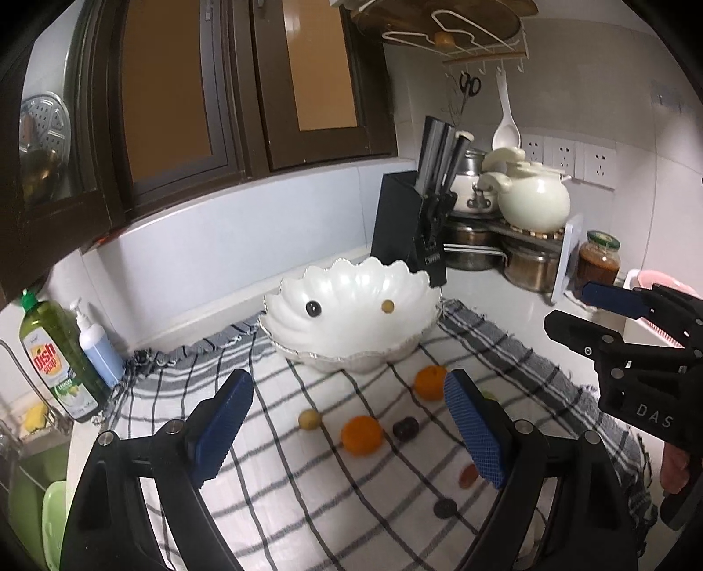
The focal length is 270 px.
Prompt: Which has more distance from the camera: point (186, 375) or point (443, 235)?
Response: point (443, 235)

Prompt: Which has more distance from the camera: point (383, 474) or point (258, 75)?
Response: point (258, 75)

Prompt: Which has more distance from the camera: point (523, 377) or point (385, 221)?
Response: point (385, 221)

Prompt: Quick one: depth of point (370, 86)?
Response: around 535 mm

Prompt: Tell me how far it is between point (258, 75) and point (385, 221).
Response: around 426 mm

